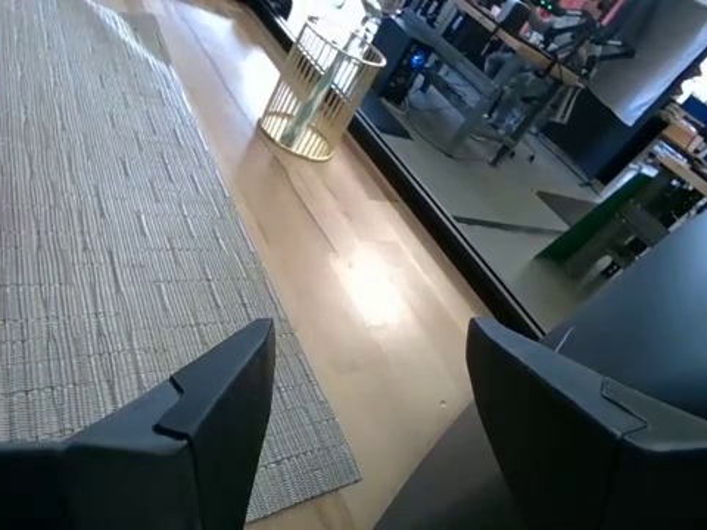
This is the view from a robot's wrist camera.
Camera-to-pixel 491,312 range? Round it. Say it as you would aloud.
thirty-nine centimetres
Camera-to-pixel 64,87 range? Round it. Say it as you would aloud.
thirty-three centimetres
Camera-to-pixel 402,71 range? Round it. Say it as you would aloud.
three hundred thirty-five centimetres
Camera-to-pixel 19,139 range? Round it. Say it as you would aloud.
twenty-seven centimetres
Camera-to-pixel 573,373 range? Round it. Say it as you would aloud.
eight centimetres
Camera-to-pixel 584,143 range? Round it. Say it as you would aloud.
three hundred eighty centimetres
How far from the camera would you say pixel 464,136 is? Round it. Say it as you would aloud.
three hundred twenty-two centimetres
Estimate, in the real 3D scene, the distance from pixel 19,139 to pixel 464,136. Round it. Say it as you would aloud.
three hundred twenty centimetres
